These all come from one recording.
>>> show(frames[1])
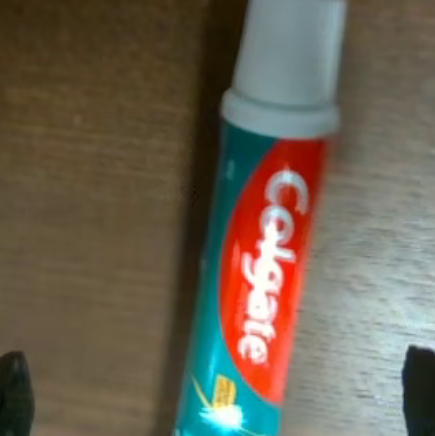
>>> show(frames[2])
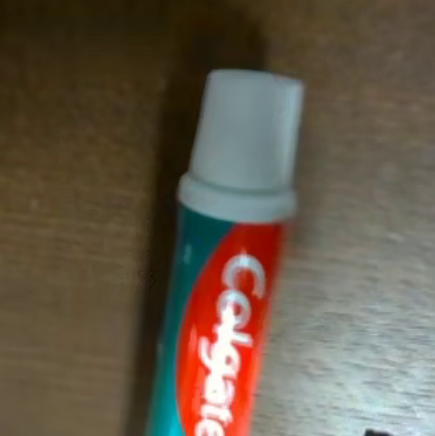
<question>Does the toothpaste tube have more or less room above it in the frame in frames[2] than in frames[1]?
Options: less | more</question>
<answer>more</answer>
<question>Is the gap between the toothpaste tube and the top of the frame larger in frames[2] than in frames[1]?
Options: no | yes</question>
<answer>yes</answer>
